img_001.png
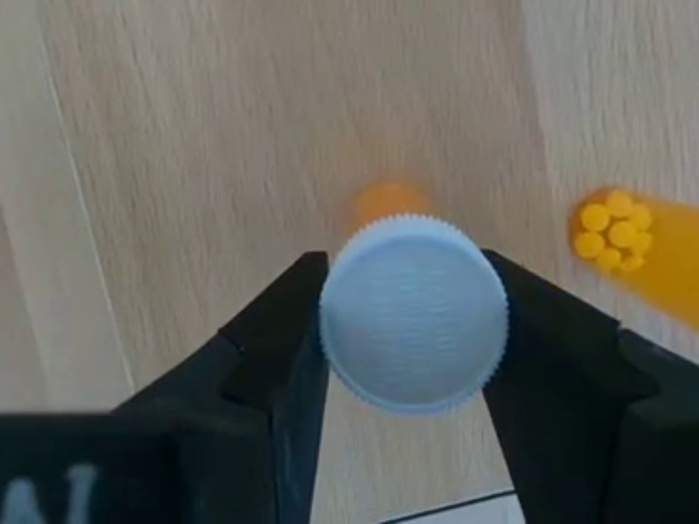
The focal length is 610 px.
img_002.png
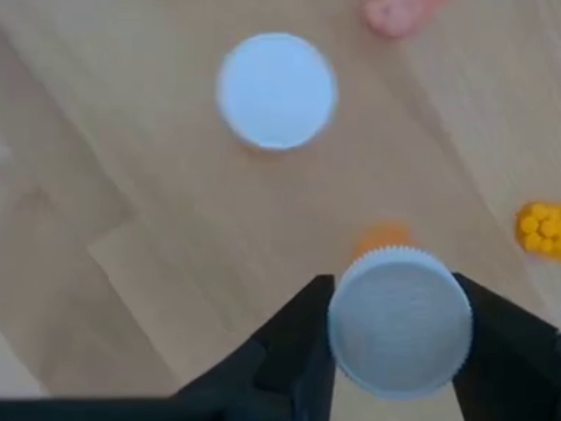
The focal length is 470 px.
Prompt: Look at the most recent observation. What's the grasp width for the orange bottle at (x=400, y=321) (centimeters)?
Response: 2.6 cm

